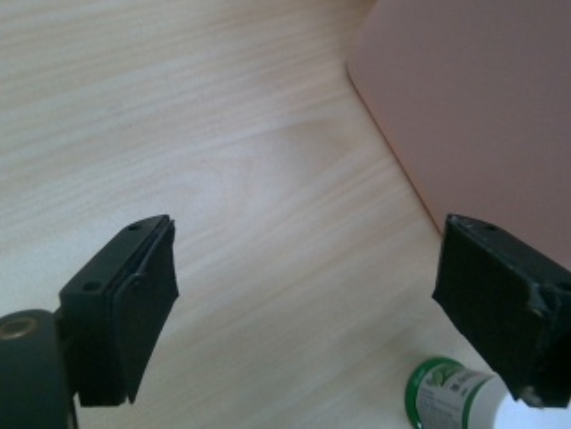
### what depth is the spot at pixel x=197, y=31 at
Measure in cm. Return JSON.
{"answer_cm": 19.1}

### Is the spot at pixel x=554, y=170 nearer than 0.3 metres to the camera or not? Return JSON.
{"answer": true}

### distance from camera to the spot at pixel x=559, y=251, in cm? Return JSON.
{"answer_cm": 15.2}

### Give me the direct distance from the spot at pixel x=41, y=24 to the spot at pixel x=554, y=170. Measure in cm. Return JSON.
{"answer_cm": 21.8}

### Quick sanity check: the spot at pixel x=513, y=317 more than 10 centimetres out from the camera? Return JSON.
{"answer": false}

